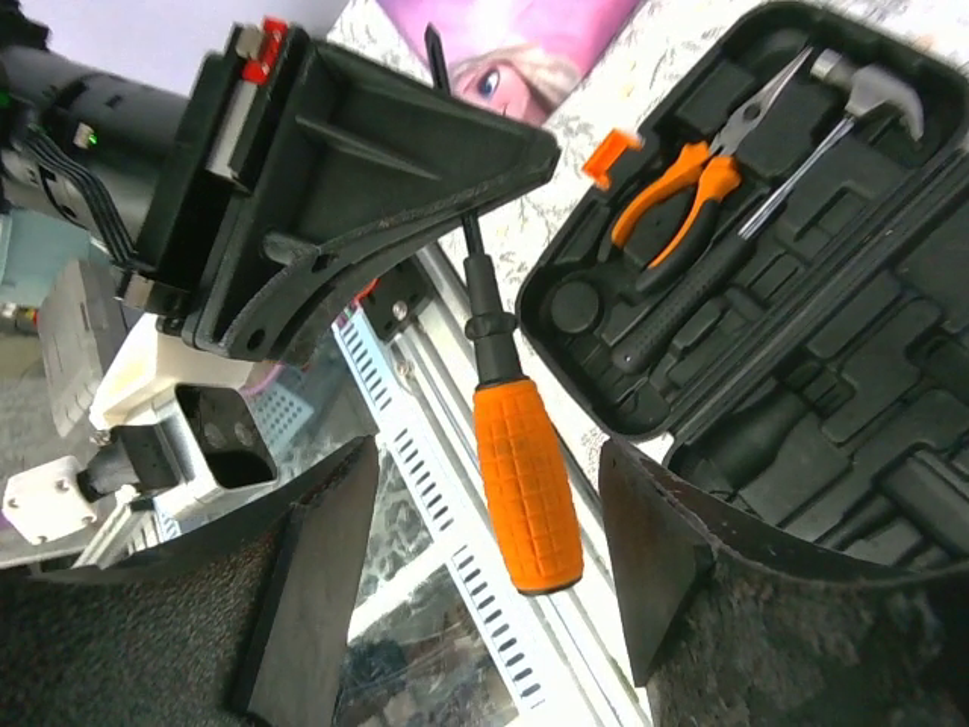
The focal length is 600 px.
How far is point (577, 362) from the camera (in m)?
0.408
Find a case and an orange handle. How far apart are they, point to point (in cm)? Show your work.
Case: pixel (809, 390), depth ≈ 32.2 cm
Orange handle: pixel (523, 465), depth ≈ 17.4 cm
Offset across the image ≈ 16.6 cm
Depth offset = 32.2 − 17.4 = 14.8 cm
Straight-line distance = √(offset across the image² + depth offset²) = √(16.6² + 14.8²) = 22.2 cm
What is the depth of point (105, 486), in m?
0.181
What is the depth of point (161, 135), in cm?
18.3
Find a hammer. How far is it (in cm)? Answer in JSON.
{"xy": [872, 90], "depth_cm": 30.6}
